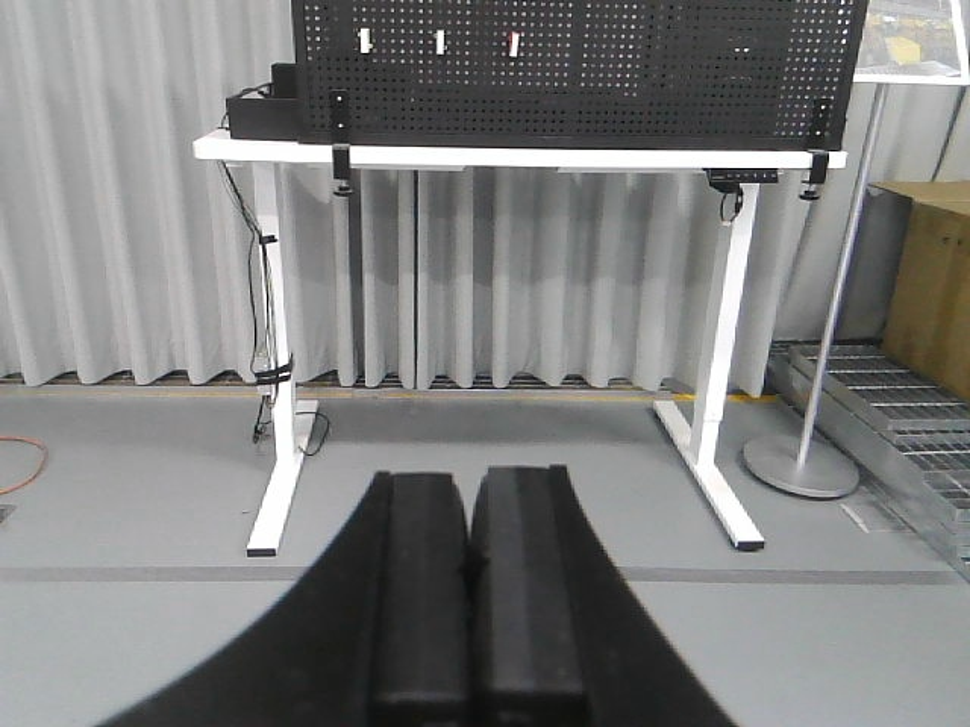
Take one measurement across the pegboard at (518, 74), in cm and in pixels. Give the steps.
Real size ≈ 97.5 cm
Opposite edges: (299, 74), (851, 74)
Size in the image = 851 - 299 = 552 px
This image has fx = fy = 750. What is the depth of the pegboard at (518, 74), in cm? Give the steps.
Distance from the camera = focal length · real size / size in the image = 750 · 97.5 / 552 = 132.5 cm
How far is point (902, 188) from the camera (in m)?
2.160
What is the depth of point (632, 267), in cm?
221.5
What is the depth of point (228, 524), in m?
1.652
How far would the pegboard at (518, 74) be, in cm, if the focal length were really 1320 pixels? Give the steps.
Distance from the camera = focal length · real size / size in the image = 1320 · 97.5 / 552 = 233.2 cm
